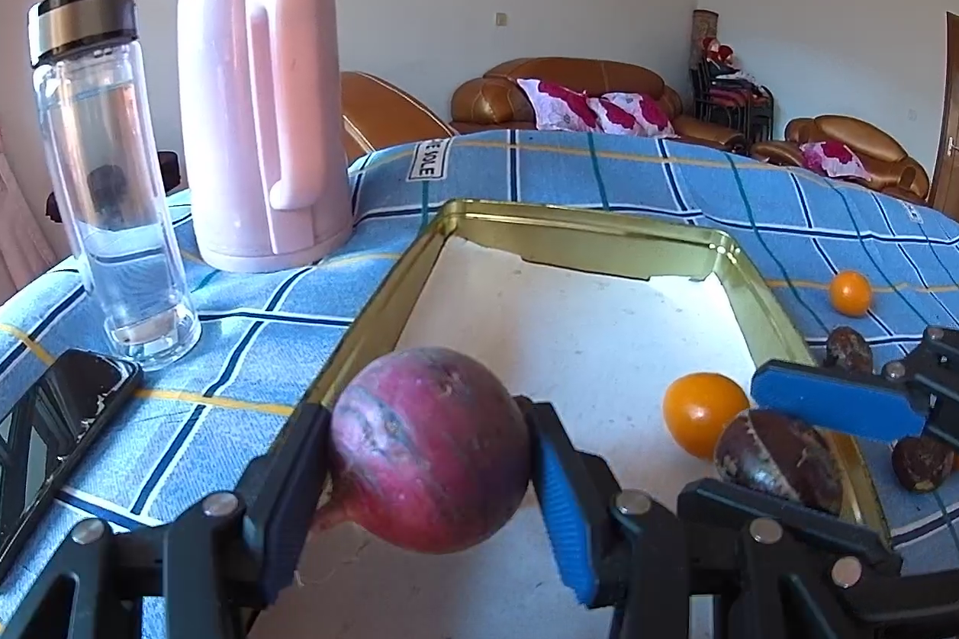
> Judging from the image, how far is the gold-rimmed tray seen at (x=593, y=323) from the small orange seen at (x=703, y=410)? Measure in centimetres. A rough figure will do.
10 cm
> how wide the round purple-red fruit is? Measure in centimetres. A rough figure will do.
5 cm
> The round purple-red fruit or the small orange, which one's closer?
the round purple-red fruit
